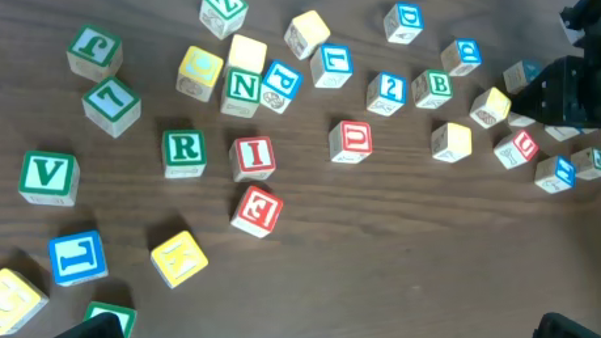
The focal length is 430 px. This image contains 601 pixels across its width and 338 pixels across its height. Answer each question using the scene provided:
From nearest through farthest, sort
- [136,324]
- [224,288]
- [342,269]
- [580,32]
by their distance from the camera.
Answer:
[136,324], [224,288], [342,269], [580,32]

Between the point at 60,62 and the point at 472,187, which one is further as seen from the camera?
the point at 472,187

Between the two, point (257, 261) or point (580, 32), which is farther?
point (580, 32)

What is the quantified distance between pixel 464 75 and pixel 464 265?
0.749ft

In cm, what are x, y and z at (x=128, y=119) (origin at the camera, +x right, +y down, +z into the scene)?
(-13.6, -3.9, 34.9)

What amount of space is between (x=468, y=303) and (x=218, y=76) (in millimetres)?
329

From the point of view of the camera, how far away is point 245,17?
43.2 cm

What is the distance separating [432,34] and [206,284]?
0.39 m

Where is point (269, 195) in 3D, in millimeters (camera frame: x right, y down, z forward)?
(-25, 22, 348)

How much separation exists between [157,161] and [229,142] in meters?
0.06

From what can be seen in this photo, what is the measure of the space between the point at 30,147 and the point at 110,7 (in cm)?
14.3

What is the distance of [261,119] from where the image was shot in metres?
0.40

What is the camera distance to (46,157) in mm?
303

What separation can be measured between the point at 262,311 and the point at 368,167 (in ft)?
0.57

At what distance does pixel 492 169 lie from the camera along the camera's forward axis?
1.579 feet

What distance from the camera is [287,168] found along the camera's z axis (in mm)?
395

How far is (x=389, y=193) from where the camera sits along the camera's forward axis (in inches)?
16.70

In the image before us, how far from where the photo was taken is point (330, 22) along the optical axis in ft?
1.53

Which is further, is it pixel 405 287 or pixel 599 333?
pixel 599 333

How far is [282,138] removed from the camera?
403 millimetres

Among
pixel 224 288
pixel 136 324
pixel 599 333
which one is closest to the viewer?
pixel 136 324

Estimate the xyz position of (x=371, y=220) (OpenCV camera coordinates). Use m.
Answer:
(0.069, 0.050, 0.407)

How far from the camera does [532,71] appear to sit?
51.2 cm
